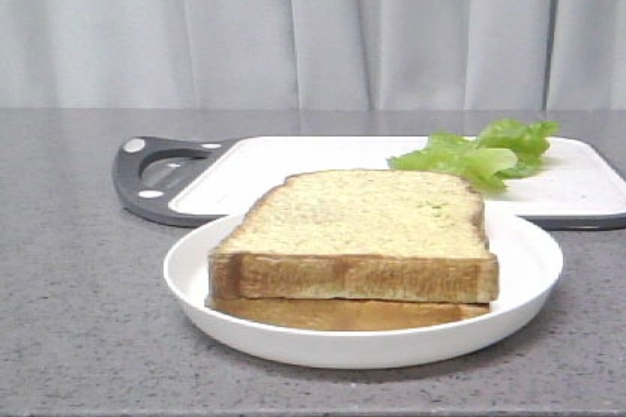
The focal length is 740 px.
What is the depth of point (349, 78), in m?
0.830
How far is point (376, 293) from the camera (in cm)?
29.1
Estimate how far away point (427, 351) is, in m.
0.275
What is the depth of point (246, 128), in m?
0.853
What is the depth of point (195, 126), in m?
0.854
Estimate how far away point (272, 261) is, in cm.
28.9
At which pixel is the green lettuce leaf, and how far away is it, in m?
(515, 147), 0.537 m
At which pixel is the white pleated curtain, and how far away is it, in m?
(6, 30), 0.819 m
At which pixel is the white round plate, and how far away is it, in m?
(529, 263), 0.372 m
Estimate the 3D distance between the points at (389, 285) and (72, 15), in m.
0.733
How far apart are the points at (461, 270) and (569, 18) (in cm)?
62.7
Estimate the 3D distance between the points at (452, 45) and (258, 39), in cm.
21.7
